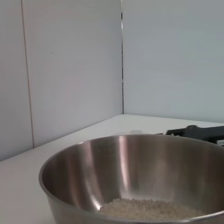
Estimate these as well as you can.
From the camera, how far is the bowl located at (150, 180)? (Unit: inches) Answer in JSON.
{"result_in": 15.8}
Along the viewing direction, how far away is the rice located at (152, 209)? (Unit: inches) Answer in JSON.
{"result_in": 14.7}
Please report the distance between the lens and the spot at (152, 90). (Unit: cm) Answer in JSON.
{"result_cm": 91.1}
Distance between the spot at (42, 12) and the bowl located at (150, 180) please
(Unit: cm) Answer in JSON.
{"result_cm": 43.3}
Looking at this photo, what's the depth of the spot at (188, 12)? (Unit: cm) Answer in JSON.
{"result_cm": 80.5}
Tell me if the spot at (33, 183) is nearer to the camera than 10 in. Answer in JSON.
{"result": false}
